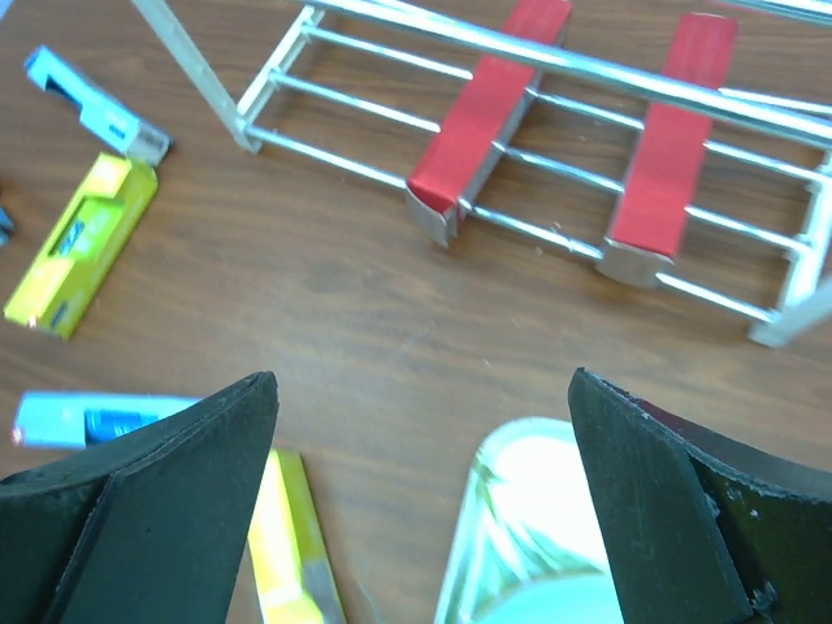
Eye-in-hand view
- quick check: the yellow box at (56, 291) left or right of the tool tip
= left
